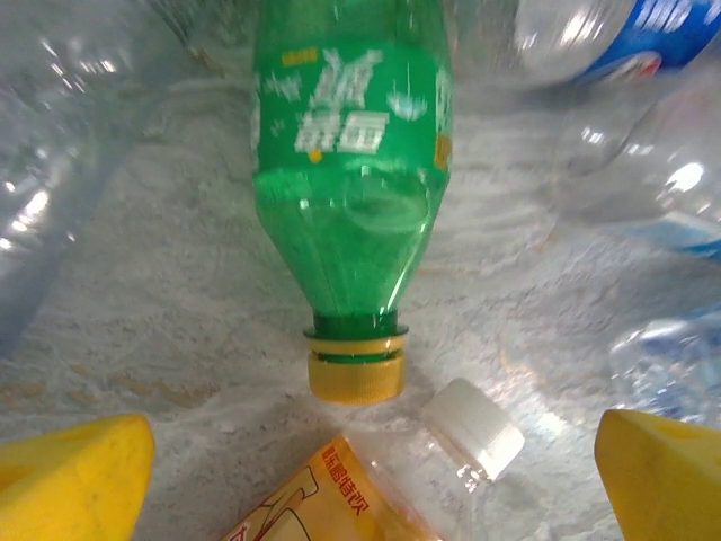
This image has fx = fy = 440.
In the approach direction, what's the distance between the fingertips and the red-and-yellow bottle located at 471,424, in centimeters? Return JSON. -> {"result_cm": 4}
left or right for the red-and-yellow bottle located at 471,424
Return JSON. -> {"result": "right"}
